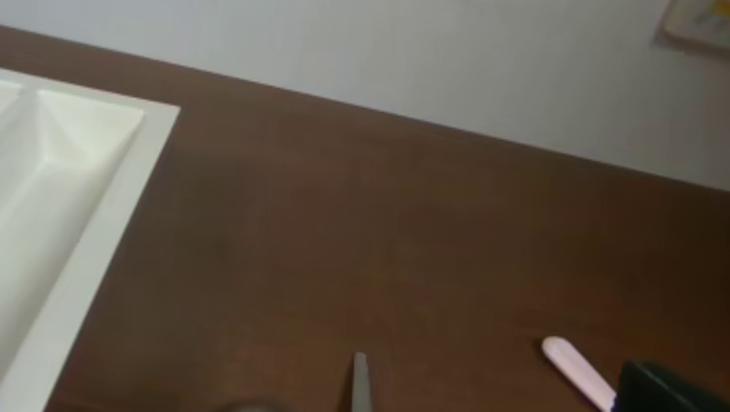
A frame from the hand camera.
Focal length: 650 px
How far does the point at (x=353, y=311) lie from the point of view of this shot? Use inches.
15.0 in
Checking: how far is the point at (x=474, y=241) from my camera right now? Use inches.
19.0 in
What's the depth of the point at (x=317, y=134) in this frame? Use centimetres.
55.6 cm
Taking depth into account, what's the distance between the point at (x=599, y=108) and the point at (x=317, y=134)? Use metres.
0.289 m
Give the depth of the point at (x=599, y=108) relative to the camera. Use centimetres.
65.3 cm
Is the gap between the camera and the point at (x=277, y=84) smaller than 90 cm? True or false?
True
